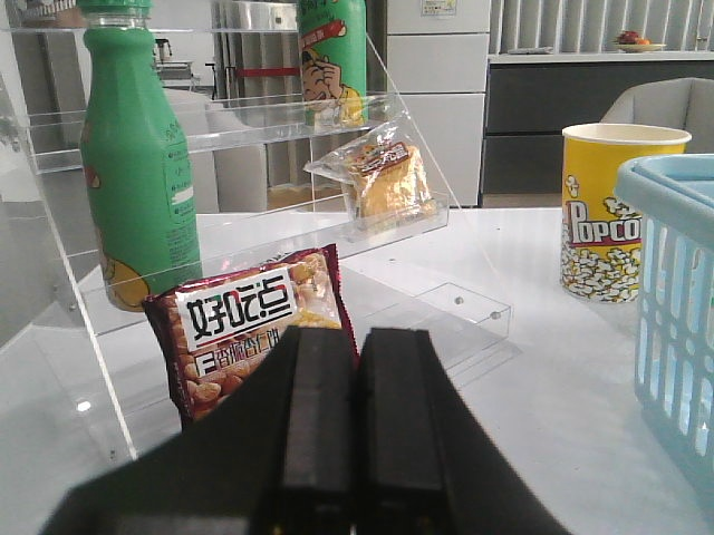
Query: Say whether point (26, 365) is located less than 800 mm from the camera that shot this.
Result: yes
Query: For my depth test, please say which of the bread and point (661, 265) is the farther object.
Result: the bread
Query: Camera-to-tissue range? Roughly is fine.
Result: no tissue in this image
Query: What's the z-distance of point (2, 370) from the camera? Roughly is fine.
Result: 492 mm
